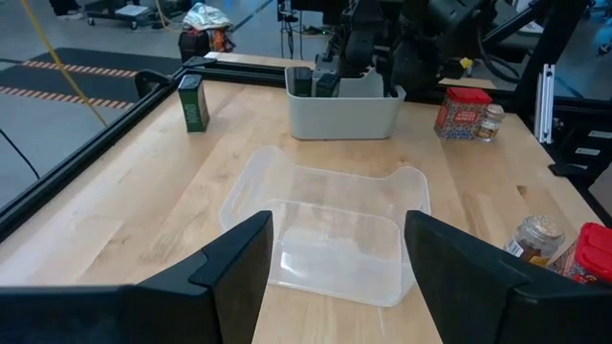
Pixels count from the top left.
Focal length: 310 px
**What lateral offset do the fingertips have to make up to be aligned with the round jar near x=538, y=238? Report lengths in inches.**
9.0 inches to the right

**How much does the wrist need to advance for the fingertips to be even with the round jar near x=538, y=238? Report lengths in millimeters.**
181 millimeters

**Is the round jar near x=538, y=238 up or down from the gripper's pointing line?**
down

